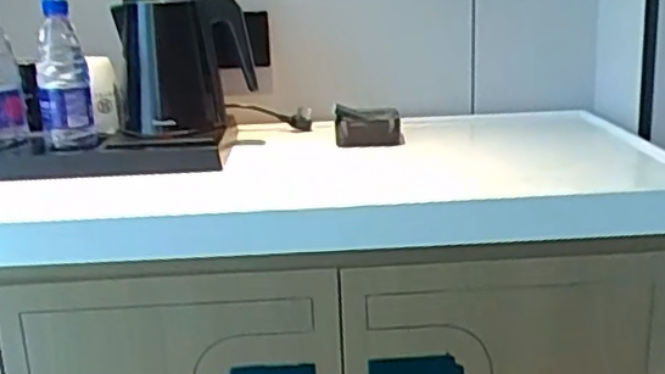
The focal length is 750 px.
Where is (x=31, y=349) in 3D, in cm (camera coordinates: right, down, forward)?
(-32.2, 17.3, 79.8)

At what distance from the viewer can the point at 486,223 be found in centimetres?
77.1

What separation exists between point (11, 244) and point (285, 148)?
16.30 inches

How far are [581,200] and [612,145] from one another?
0.840 feet

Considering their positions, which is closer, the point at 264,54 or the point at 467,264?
the point at 467,264

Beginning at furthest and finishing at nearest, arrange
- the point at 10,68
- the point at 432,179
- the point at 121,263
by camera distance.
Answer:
1. the point at 432,179
2. the point at 10,68
3. the point at 121,263

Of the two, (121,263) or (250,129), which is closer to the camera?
(121,263)

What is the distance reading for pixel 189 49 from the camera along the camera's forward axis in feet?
3.317

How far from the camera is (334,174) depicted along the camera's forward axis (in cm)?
105.7

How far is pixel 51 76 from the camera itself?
937 mm

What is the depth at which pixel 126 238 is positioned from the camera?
0.769 metres

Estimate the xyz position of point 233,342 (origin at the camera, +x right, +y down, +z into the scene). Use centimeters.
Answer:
(-10.6, 16.7, 80.1)

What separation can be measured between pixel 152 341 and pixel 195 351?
47mm

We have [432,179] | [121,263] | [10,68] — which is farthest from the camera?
[432,179]

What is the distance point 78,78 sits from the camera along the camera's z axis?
0.938 m

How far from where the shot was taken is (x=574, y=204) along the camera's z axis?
763mm

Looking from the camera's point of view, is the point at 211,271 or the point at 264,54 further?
the point at 264,54

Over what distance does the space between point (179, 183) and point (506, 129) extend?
1.630 feet

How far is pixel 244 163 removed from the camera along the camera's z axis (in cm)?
104.1

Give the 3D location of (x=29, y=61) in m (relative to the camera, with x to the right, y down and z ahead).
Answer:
(-0.383, -0.159, 0.946)

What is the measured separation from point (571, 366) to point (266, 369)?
33.8 cm

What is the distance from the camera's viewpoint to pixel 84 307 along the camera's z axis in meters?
0.785

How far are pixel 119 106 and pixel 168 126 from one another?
126 mm
